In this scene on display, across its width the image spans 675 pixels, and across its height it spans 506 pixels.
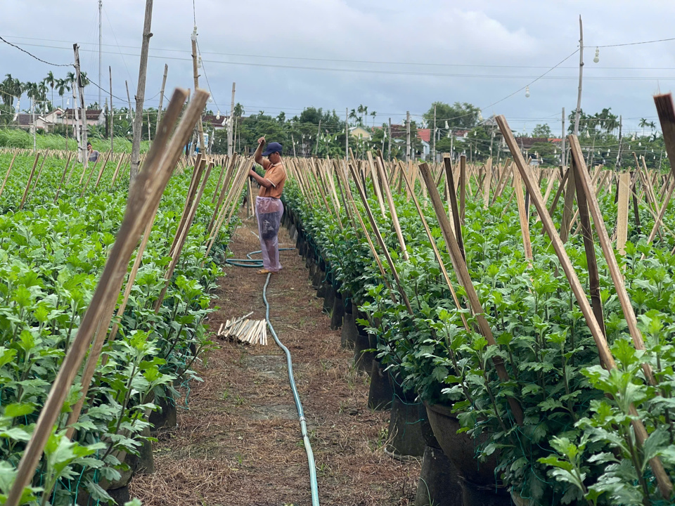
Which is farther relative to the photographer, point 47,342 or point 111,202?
point 111,202

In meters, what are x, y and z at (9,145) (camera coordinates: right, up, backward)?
(-24.41, 8.03, -50.16)

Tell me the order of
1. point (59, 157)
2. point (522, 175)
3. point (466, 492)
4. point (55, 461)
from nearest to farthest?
point (55, 461)
point (522, 175)
point (466, 492)
point (59, 157)

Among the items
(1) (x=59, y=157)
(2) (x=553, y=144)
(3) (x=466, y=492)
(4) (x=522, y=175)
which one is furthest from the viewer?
(2) (x=553, y=144)

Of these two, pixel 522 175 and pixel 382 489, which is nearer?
pixel 522 175

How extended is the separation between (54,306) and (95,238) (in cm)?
155

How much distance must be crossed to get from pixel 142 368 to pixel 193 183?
2074mm

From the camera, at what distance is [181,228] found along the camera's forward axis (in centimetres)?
406

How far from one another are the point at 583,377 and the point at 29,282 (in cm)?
210

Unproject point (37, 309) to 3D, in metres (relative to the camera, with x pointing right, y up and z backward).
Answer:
(-1.00, -0.19, -2.24)

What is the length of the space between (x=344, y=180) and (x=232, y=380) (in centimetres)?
261

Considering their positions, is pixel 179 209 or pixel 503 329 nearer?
pixel 503 329

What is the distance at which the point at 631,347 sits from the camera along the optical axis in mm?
1842

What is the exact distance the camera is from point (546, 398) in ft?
8.24

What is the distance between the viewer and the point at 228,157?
18656 millimetres

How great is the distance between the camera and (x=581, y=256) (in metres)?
3.05

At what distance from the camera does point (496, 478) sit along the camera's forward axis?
10.6 feet

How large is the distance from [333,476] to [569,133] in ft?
10.3

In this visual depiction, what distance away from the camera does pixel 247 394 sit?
620 centimetres

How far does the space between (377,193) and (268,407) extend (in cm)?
212

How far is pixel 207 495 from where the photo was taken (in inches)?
167

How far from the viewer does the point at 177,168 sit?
68.2 feet

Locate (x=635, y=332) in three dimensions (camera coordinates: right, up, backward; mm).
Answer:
(887, -238, -2008)
